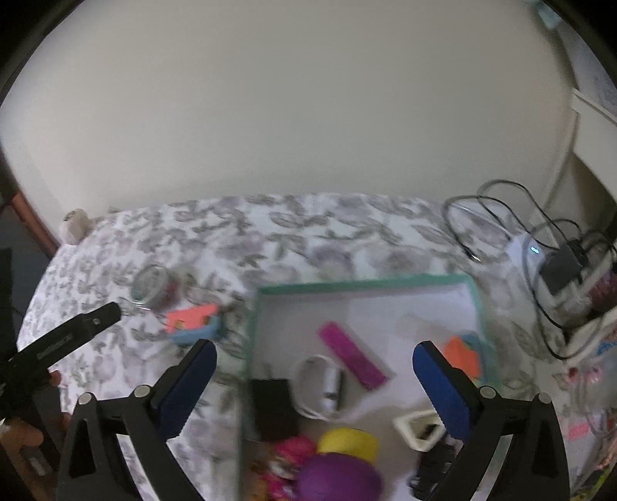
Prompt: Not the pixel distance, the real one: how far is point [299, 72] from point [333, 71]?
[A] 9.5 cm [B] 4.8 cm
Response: B

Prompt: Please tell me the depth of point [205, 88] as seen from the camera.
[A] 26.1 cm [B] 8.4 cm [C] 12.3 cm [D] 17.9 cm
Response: A

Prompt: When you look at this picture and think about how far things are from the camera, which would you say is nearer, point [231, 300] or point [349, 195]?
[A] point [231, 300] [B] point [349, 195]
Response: A

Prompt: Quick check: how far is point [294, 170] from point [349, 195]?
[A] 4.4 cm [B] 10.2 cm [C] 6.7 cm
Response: B

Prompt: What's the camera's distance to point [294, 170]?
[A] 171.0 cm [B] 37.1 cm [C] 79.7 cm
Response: B

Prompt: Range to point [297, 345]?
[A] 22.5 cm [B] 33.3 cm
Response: A

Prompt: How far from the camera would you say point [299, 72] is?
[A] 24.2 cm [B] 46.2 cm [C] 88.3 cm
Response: A

